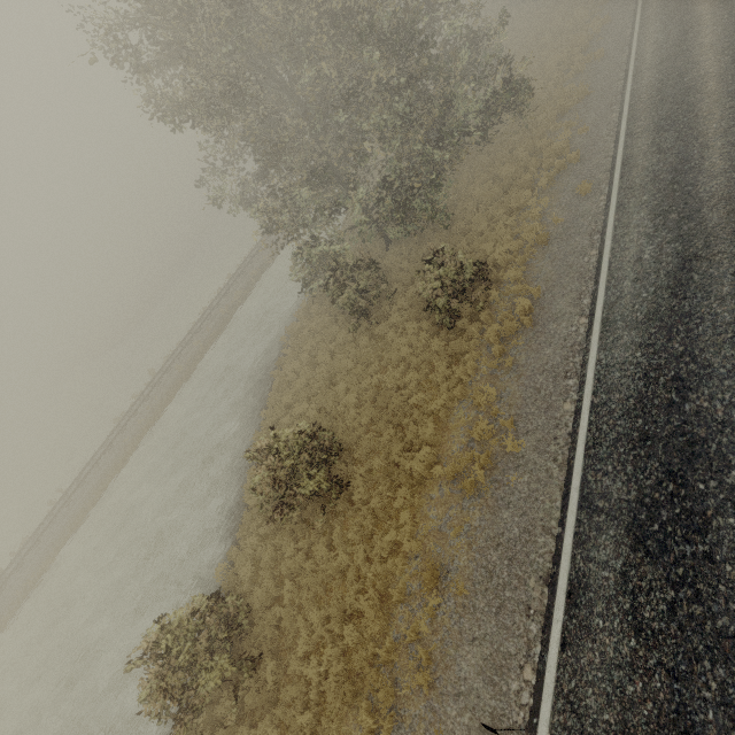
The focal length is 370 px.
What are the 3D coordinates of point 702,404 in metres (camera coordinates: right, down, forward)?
(7.06, 0.79, 7.75)

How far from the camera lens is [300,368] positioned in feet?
63.4

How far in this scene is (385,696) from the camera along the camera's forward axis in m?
8.22

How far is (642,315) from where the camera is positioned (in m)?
9.73

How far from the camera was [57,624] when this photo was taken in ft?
62.4

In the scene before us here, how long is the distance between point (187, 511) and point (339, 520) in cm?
1022

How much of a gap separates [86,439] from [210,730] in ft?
114

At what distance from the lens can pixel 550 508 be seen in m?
8.48

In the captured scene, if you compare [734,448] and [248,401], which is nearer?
[734,448]

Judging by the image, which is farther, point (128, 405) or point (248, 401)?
point (128, 405)

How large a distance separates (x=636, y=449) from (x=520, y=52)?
107 ft

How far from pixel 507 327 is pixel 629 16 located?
75.7 feet

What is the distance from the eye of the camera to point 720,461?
7035mm

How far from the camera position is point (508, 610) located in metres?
7.83

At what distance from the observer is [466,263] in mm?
13047

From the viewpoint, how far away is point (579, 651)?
21.9 ft

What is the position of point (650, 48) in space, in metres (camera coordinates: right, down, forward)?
(13.29, -14.96, 17.25)

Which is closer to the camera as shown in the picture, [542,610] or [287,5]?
[542,610]

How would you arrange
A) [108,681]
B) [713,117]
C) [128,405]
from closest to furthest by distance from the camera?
[713,117] → [108,681] → [128,405]

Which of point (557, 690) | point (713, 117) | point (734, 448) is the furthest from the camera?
point (713, 117)

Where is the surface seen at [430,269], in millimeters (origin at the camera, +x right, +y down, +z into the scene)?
(2231, -3501, 13102)
